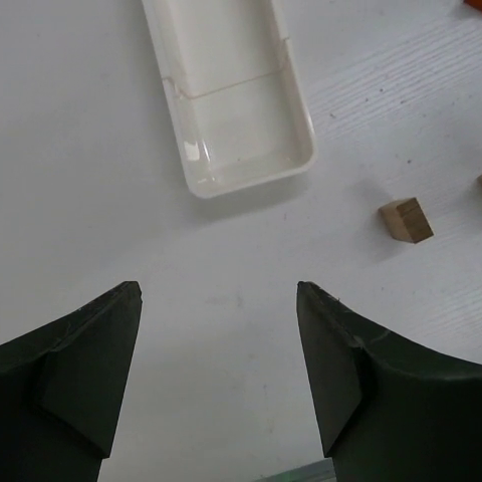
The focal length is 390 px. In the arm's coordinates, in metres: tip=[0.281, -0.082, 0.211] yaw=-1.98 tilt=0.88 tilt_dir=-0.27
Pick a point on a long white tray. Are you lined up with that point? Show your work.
Long white tray: pixel (224, 54)
Spot straight below the gripper: (263, 259)
Error right in the image: about -0.031 m
Error up in the image: about 0.176 m
Image right, in the arm's axes = (cos(yaw), sin(yaw)) = (cos(-1.98), sin(-1.98)) = (-0.398, -0.917)
Image up, in the arm's axes = (-sin(yaw), cos(yaw)) = (0.917, -0.398)
Move = error right * image right + error up * image up = -0.031 * (-0.398, -0.917) + 0.176 * (0.917, -0.398) = (0.174, -0.042) m
Target = tip + move = (0.281, -0.082) + (0.174, -0.042) = (0.455, -0.124) m
Length of the move = sqrt(0.174^2 + (-0.042)^2) = 0.179 m
Lined up (within 0.02 m)? 0.179 >= 0.02, so no
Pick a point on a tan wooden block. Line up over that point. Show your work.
Tan wooden block: pixel (405, 220)
Spot straight below the gripper: (263, 259)
Error right in the image: about 0.104 m
Error up in the image: about 0.030 m
Image right, in the arm's axes = (cos(yaw), sin(yaw)) = (cos(-1.98), sin(-1.98)) = (-0.398, -0.917)
Image up, in the arm's axes = (-sin(yaw), cos(yaw)) = (0.917, -0.398)
Move = error right * image right + error up * image up = 0.104 * (-0.398, -0.917) + 0.030 * (0.917, -0.398) = (-0.014, -0.107) m
Target = tip + move = (0.281, -0.082) + (-0.014, -0.107) = (0.267, -0.189) m
Length of the move = sqrt((-0.014)^2 + (-0.107)^2) = 0.108 m
Already lined up (within 0.02 m)? 0.108 >= 0.02, so no
